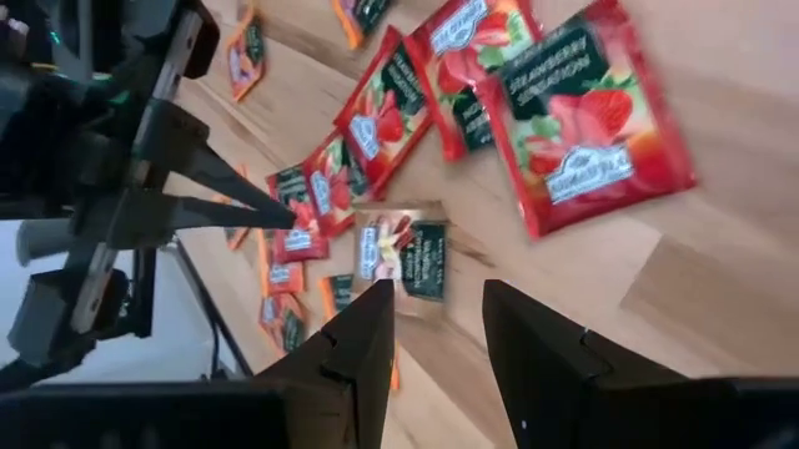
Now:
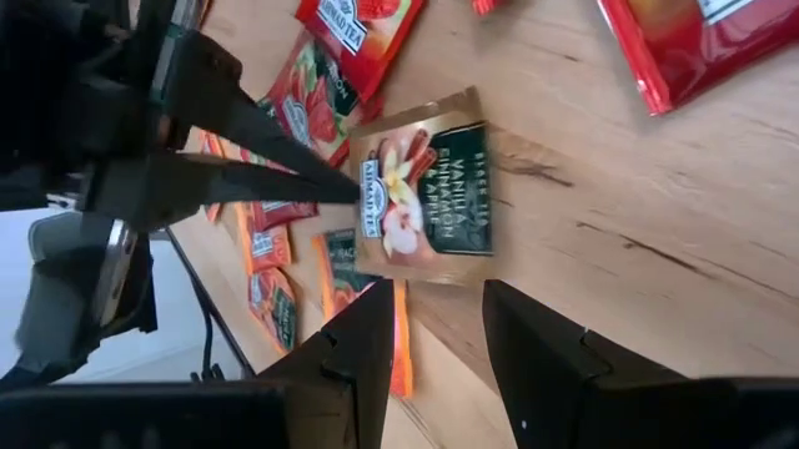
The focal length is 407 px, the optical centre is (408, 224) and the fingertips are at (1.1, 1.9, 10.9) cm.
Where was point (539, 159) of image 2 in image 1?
[478, 248]
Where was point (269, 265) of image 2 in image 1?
[283, 290]
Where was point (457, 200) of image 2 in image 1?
[424, 265]
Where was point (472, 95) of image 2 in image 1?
[441, 203]
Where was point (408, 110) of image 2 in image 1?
[401, 202]
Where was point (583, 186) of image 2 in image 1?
[501, 269]
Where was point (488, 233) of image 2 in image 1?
[442, 288]
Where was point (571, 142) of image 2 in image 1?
[495, 243]
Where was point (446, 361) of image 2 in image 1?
[415, 372]
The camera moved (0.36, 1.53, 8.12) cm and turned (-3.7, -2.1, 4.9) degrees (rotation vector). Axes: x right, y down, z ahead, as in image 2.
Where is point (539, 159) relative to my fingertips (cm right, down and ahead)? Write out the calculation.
Same point in image 1: (478, 248)
Lens distortion: small
Without the rotation = (478, 248) rotated by (3.7, 2.1, -4.9) degrees = (494, 215)
Disparity in y = 215 - 159 = 56 px
Pixels from centre = 215 - 224 = -9 px
Depth = (focal length * move down - pixels from centre * move ahead) / disparity = (407 * 1.53 - (-9) * 8.12) / 56 = (622.71 - (-73.08)) / 56 = 695.79 / 56 = 12.4 cm
Right of the camera = (x - centre x) * depth / focal length = (539 - 408) * 12.4 / 407 = 4.0 cm
Down from the camera = (y - centre y) * depth / focal length = (159 - 224) * 12.4 / 407 = -2.0 cm
Offset = (right, down, depth) - fingertips = (4.0, -2.0, 12.4) - (1.1, 1.9, 10.9) = (2.9, -3.9, 1.5) cm
Between the fingers? no
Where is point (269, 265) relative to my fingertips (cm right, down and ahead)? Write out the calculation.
Same point in image 1: (283, 290)
Lens distortion: small
Without the rotation = (283, 290) rotated by (3.7, 2.1, -4.9) degrees = (305, 272)
Disparity in x = 305 - 269 = 36 px
Pixels from centre = 305 - 408 = -103 px
Depth = (focal length * move right - pixels from centre * move ahead) / disparity = (407 * 0.36 - (-103) * 8.12) / 36 = (146.52 - (-836.36)) / 36 = 982.88 / 36 = 27.3 cm
Right of the camera = (x - centre x) * depth / focal length = (269 - 408) * 27.3 / 407 = -9.3 cm
Down from the camera = (y - centre y) * depth / focal length = (265 - 224) * 27.3 / 407 = 2.8 cm
Offset = (right, down, depth) - fingertips = (-9.3, 2.8, 27.3) - (1.1, 1.9, 10.9) = (-10.4, 0.9, 16.4) cm
Between the fingers? no
